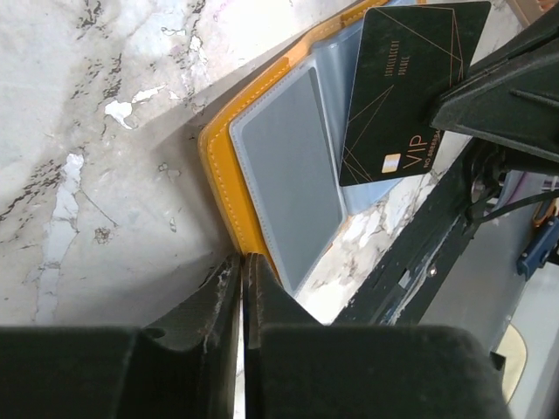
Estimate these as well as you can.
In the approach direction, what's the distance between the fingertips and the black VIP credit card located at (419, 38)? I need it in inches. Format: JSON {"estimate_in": 2.8}
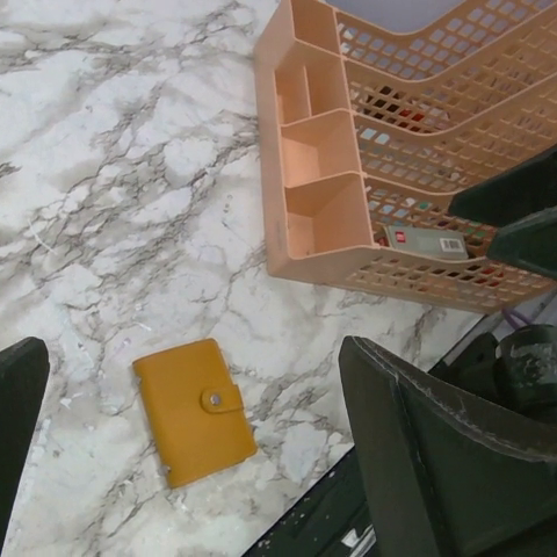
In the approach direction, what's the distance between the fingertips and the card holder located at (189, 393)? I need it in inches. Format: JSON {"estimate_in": 4.5}
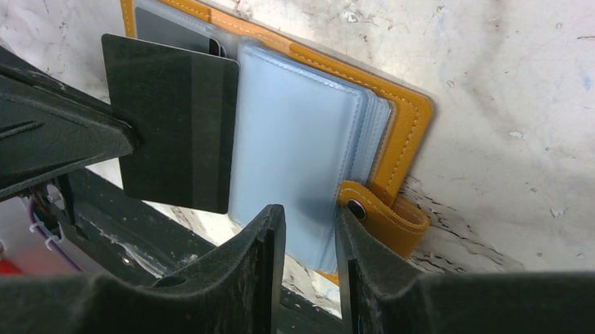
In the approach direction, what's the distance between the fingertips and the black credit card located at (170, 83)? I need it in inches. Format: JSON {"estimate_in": 1.7}
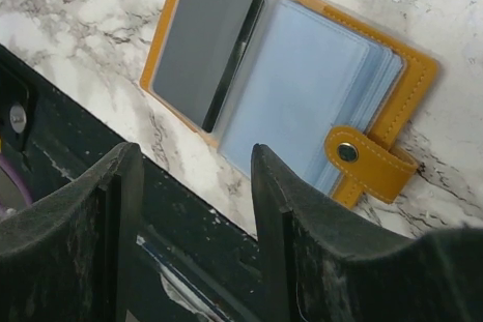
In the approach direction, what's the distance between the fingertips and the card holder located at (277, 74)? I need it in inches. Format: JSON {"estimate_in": 2.8}
